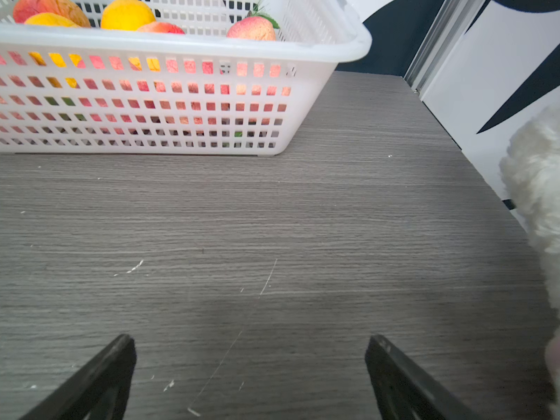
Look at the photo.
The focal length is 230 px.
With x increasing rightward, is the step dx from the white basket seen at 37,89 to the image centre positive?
yes
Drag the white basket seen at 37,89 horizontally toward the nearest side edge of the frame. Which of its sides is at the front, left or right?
left
